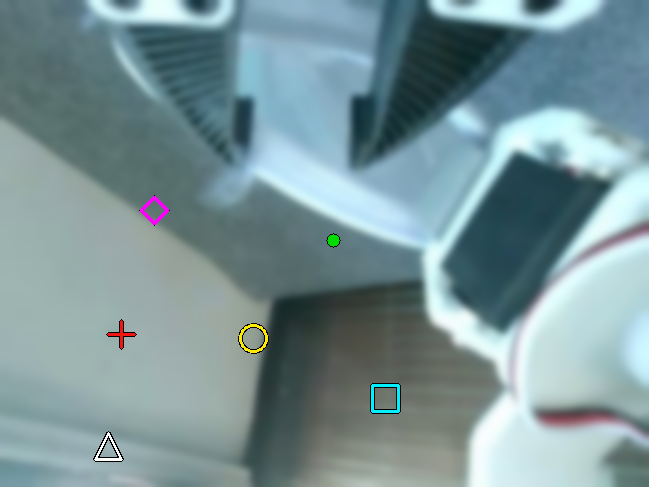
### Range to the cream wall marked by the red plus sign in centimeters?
47 cm

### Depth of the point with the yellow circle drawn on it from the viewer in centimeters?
65 cm

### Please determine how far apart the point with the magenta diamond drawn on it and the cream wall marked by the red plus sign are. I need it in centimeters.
13 cm

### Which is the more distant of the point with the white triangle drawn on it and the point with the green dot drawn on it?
The point with the green dot drawn on it

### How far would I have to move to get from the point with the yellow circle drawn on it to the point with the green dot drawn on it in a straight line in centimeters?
24 cm

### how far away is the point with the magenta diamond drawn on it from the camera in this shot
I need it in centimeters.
49 cm

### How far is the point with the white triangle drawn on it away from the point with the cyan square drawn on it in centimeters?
31 cm

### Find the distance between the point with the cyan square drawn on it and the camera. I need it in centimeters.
55 cm

